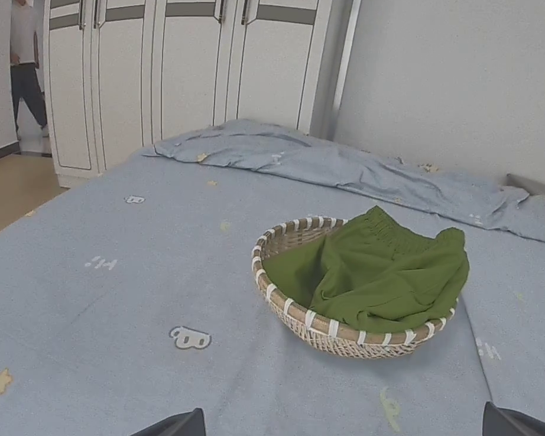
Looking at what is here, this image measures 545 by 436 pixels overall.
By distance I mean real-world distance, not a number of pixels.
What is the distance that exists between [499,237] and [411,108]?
1166mm

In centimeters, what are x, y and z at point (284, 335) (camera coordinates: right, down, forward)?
(1.1, 14.5, 36.7)

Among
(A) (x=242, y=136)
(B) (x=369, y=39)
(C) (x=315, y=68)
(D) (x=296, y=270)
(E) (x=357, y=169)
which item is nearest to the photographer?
(D) (x=296, y=270)

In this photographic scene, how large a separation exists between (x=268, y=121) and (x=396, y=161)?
1.945 ft

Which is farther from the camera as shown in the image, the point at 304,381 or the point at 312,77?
the point at 312,77

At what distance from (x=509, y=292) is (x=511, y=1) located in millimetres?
1766

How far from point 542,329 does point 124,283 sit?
0.69 m

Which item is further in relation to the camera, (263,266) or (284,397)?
(263,266)

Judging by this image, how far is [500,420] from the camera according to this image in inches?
2.46

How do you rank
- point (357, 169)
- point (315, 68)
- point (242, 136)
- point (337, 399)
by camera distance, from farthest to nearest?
point (315, 68)
point (242, 136)
point (357, 169)
point (337, 399)

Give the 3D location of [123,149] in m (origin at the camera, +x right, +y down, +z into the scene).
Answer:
(-0.810, -0.380, 1.645)

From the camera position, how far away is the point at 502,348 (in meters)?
0.34

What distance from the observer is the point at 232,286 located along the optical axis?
0.45 m

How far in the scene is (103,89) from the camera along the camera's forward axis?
152.6 cm

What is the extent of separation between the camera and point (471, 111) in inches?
59.71

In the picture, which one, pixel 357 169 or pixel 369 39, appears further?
pixel 369 39

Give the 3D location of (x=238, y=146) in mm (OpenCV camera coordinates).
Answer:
(-109, -224, 975)

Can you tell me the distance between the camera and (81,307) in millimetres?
387

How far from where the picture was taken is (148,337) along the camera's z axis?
352 millimetres

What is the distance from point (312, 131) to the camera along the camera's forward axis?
4.718 ft

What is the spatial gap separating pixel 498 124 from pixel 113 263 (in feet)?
6.46

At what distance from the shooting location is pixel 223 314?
395 mm

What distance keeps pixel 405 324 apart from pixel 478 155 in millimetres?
1784
